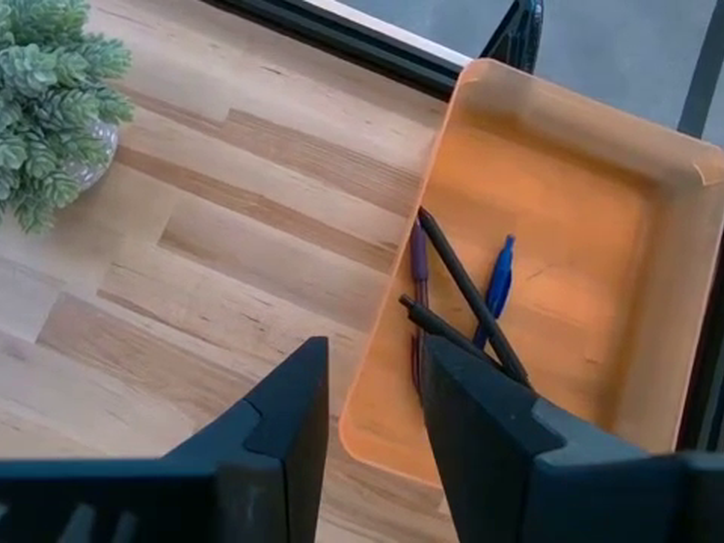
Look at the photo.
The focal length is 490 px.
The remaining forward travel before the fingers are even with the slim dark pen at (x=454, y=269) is 22 centimeters.
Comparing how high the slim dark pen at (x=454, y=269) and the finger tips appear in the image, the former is higher.
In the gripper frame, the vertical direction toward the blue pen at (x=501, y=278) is down.
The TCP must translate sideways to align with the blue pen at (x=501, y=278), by 10 centimeters right.
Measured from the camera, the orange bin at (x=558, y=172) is 37 centimeters away.
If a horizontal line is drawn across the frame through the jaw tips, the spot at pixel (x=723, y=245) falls above it.
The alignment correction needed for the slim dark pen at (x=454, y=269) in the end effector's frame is 7 centimeters right and 6 centimeters down.
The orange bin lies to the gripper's right.
